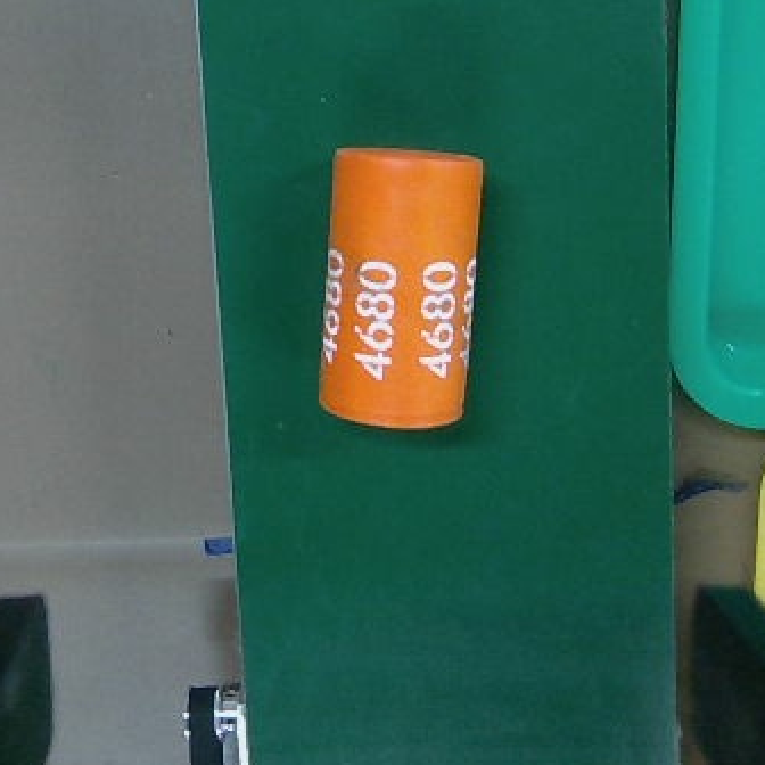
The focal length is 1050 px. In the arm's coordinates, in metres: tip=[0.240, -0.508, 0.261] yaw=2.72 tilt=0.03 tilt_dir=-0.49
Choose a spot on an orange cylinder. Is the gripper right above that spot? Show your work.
Orange cylinder: pixel (406, 206)
Going straight down, the gripper lands at: (342, 370)
Offset right in the picture ≈ 0.019 m
Offset up in the picture ≈ 0.052 m
Picture right, in the arm's axes = (cos(yaw), sin(yaw)) = (cos(2.72), sin(2.72)) = (-0.912, 0.409)
Picture up, in the arm's axes = (-sin(yaw), cos(yaw)) = (-0.409, -0.912)
Move = offset right × picture right + offset up × picture up = 0.019 × (-0.912, 0.409) + 0.052 × (-0.409, -0.912) = (-0.039, -0.040) m
New position = tip + move = (0.240, -0.508) + (-0.039, -0.040) = (0.201, -0.548) m
Distance to move = √((-0.039)² + (-0.040)²) = 0.056 m
Lined up (within 0.02 m)? 0.056 ≥ 0.02, so no
